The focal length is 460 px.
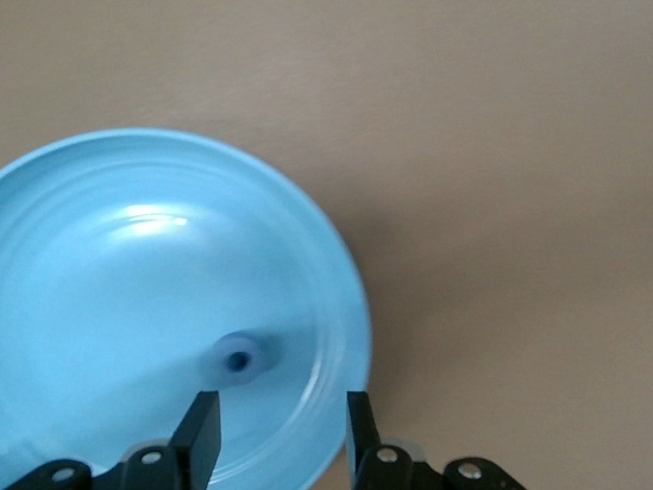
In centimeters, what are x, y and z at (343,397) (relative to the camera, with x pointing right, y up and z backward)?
(0.8, -7.2, -21.9)

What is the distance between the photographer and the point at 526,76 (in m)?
0.23

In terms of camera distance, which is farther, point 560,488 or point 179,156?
point 560,488

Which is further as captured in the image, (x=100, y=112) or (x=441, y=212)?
(x=441, y=212)

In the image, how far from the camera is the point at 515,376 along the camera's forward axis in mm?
252

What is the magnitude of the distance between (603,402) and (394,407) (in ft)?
0.39

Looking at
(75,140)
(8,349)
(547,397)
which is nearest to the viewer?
(75,140)

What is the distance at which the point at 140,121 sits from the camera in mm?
210

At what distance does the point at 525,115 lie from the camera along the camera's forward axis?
23.2 centimetres

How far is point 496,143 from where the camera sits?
23.2 cm

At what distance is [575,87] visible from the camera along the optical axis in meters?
0.23

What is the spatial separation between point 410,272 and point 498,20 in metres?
0.13

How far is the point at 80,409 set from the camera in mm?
218

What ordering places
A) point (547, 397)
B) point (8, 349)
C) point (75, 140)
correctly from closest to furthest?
point (75, 140) < point (8, 349) < point (547, 397)

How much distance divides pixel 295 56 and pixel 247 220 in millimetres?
80

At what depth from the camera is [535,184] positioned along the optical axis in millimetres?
238

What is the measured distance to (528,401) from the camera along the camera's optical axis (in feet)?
0.84

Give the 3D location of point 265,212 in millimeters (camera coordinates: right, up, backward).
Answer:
(-28, 15, -209)

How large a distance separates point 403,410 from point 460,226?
0.10 metres

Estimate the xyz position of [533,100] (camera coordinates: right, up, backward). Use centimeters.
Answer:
(10.3, 7.2, -23.1)

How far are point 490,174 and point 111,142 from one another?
17.9 centimetres

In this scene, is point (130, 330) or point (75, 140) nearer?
point (75, 140)
